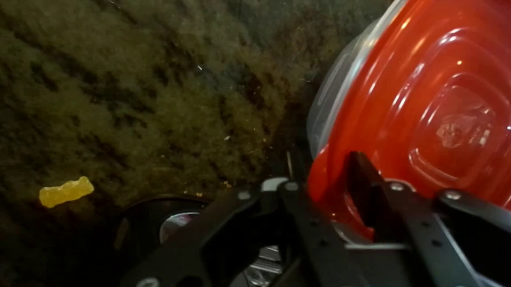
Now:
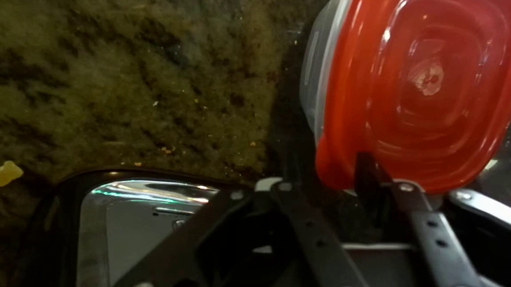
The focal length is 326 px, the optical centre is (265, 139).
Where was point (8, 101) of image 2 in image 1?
[96, 119]
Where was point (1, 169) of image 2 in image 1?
[76, 184]
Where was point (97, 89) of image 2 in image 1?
[177, 117]
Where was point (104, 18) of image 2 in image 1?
[197, 53]
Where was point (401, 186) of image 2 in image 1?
on the gripper
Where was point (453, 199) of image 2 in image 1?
on the gripper
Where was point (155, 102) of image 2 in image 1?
[226, 137]
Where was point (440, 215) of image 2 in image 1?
on the gripper
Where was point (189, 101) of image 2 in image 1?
[258, 139]
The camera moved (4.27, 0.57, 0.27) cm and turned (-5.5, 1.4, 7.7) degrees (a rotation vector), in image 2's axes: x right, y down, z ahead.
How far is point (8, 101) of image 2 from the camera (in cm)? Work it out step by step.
In image 1: (96, 119)
Lens distortion: small
With the camera's turn undone = (96, 119) rotated by (5.5, -1.4, -7.7) degrees = (81, 111)
Shift in x = 81 − 8 = 73 px
Pixels from centre = 81 − 265 = -184 px
Depth = (focal length × move right − pixels from centre × move ahead) / shift = (326 × 4.27 − (-184) × 0.27) / 73 = (1392.02 − (-49.68)) / 73 = 1441.7 / 73 = 19.7 cm
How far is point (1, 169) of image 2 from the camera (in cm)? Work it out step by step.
In image 1: (76, 184)
Lens distortion: small
With the camera's turn undone = (76, 184) rotated by (5.5, -1.4, -7.7) degrees = (73, 178)
Shift in x = 73 − 1 = 72 px
Pixels from centre = 73 − 265 = -192 px
Depth = (focal length × move right − pixels from centre × move ahead) / shift = (326 × 4.27 − (-192) × 0.27) / 72 = (1392.02 − (-51.84)) / 72 = 1443.86 / 72 = 20.1 cm
